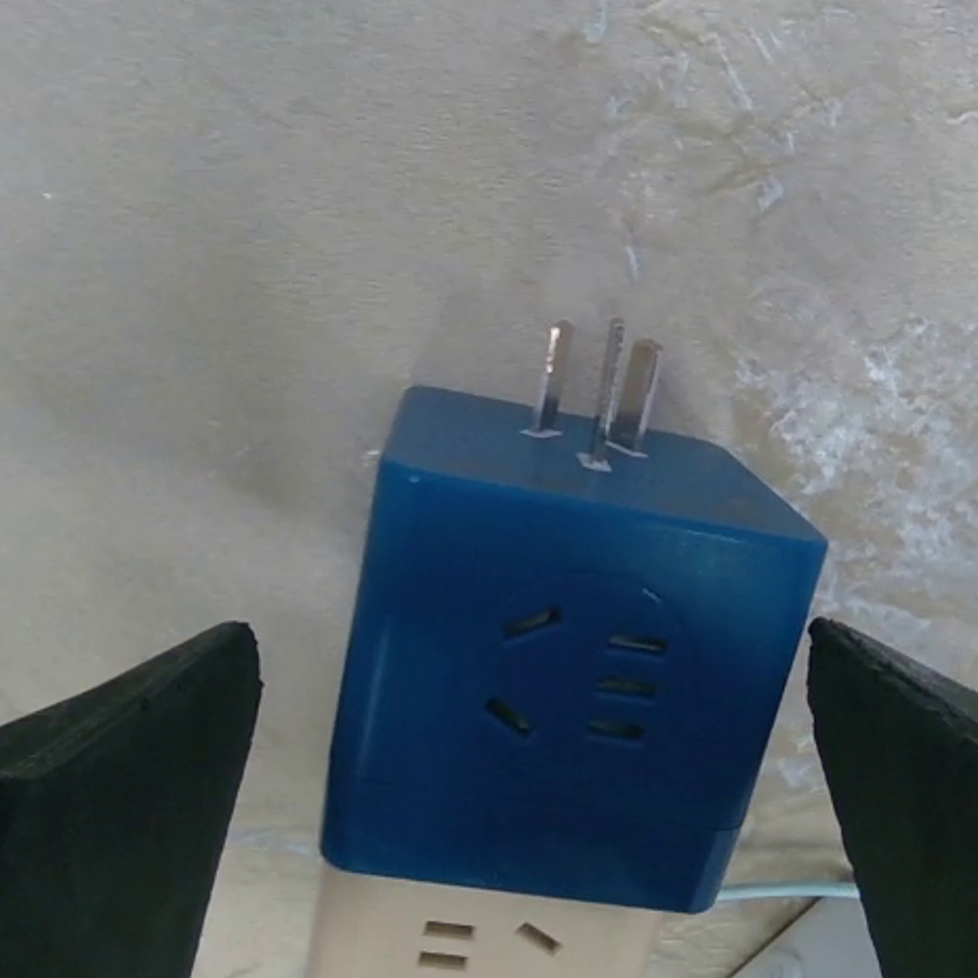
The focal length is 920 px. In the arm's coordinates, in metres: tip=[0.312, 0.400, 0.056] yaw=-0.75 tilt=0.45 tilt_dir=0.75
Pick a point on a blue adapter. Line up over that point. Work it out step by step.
Blue adapter: pixel (592, 564)
Where the gripper would land: (532, 649)
Gap right in the image: about 0.007 m
Gap up in the image: about 0.026 m
Image right, in the arm's axes = (cos(yaw), sin(yaw)) = (cos(-0.75), sin(-0.75)) = (0.732, -0.682)
Image up, in the arm's axes = (-sin(yaw), cos(yaw)) = (0.682, 0.732)
Move = gap right * image right + gap up * image up = 0.007 * (0.732, -0.682) + 0.026 * (0.682, 0.732) = (0.023, 0.014) m
Target = tip + move = (0.312, 0.400) + (0.023, 0.014) = (0.335, 0.414) m
Length of the move = sqrt(0.023^2 + 0.014^2) = 0.027 m
Lined up to begin with (within 0.02 m)? 0.027 >= 0.02, so no
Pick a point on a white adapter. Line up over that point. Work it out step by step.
White adapter: pixel (400, 928)
Where the gripper would land: (532, 649)
Gap right in the image: about -0.021 m
Gap up in the image: about -0.039 m
Image right, in the arm's axes = (cos(yaw), sin(yaw)) = (cos(-0.75), sin(-0.75)) = (0.732, -0.682)
Image up, in the arm's axes = (-sin(yaw), cos(yaw)) = (0.682, 0.732)
Move = gap right * image right + gap up * image up = -0.021 * (0.732, -0.682) + (-0.039) * (0.682, 0.732) = (-0.042, -0.014) m
Target = tip + move = (0.312, 0.400) + (-0.042, -0.014) = (0.270, 0.386) m
Length of the move = sqrt((-0.042)^2 + (-0.014)^2) = 0.044 m
Lined up to begin with (within 0.02 m)? 0.044 >= 0.02, so no
